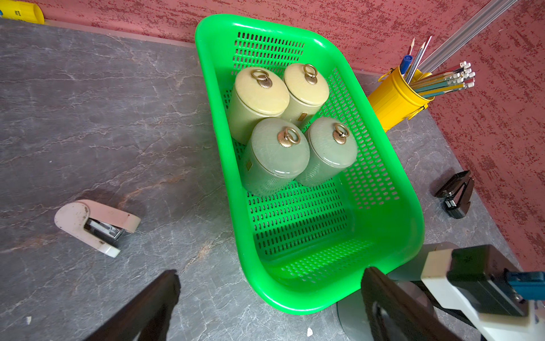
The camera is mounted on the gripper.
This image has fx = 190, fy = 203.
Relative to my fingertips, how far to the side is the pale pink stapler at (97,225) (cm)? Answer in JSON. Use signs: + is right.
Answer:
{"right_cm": -18.3}
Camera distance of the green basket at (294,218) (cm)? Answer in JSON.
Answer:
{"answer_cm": 30.5}
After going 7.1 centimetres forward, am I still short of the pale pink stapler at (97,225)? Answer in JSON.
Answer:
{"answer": true}
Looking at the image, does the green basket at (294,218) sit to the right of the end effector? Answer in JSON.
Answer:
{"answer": true}
